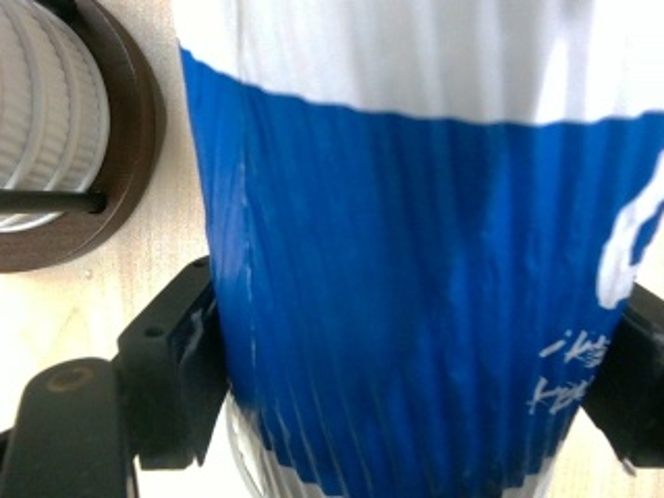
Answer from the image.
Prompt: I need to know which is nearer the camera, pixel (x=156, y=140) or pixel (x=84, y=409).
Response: pixel (x=84, y=409)

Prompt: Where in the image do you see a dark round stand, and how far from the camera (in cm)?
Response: (x=117, y=164), 15.6cm

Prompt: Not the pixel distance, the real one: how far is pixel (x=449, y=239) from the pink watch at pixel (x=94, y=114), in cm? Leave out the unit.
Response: can't see any pink watch

